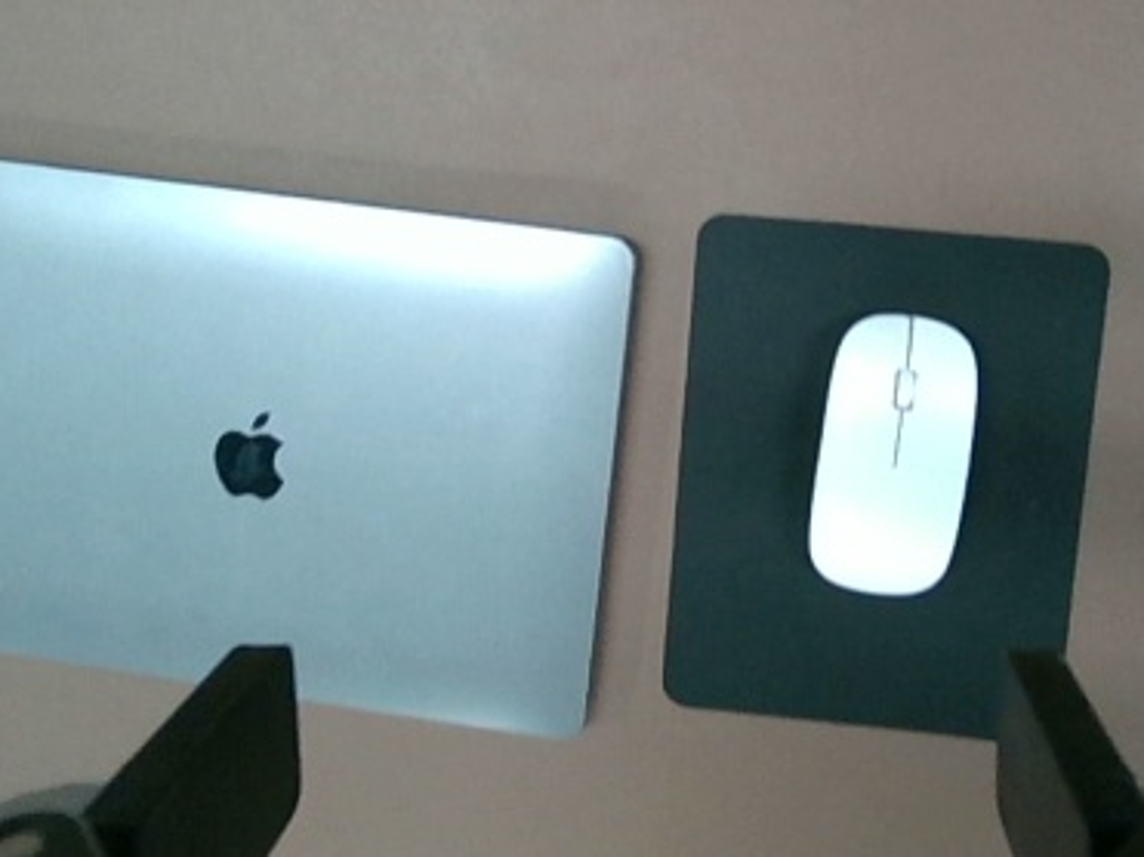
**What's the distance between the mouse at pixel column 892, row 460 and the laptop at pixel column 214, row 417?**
The 3D distance between the mouse at pixel column 892, row 460 and the laptop at pixel column 214, row 417 comes to 27.9 cm.

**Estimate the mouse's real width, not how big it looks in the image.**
In reality, the mouse is 5.8 cm wide.

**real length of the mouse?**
The maximum extent of the mouse is roughly 11.3 cm.

